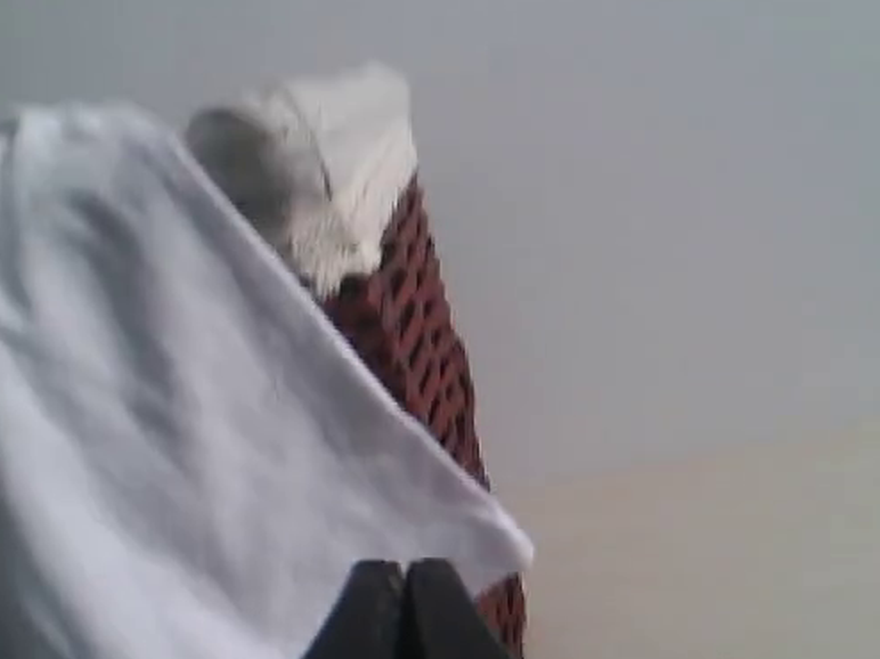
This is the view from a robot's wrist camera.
**Euclidean distance, fingertips → the draped T-shirt at (102, 417)?**
12.8 cm

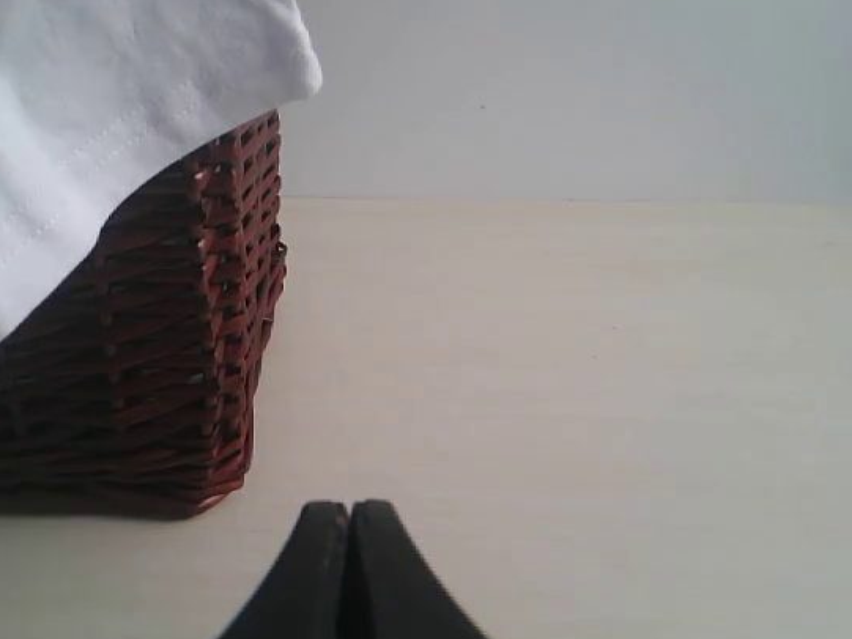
**Euclidean distance, fingertips → the basket at (144, 387)?**
21.6 cm

